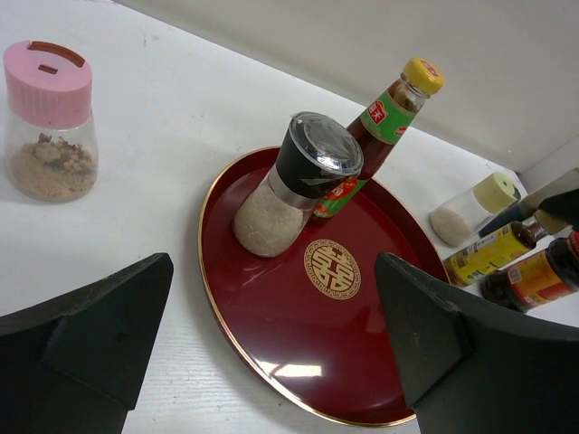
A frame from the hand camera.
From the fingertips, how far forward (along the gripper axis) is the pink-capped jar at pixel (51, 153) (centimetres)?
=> The forward distance from the fingertips along the gripper's axis to the pink-capped jar at pixel (51, 153) is 11.0 cm.
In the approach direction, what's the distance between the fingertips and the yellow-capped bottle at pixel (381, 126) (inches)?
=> The forward offset of the yellow-capped bottle at pixel (381, 126) from the gripper's fingertips along the approach axis is 6.8 in.
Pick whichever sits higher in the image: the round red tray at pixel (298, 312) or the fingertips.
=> The fingertips are higher in the image.
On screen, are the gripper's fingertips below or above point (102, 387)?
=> In the 2D image, the gripper's fingertips are above point (102, 387).
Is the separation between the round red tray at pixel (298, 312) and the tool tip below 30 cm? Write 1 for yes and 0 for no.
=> 1
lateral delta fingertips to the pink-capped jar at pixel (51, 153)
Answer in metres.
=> The side-to-side move that centers the gripper on the pink-capped jar at pixel (51, 153) is 0.157 m to the left.
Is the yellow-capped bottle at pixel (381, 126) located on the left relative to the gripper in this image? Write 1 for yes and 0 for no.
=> 0
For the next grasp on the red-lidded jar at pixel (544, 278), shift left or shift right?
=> Relative to the gripper, the red-lidded jar at pixel (544, 278) is on the right.
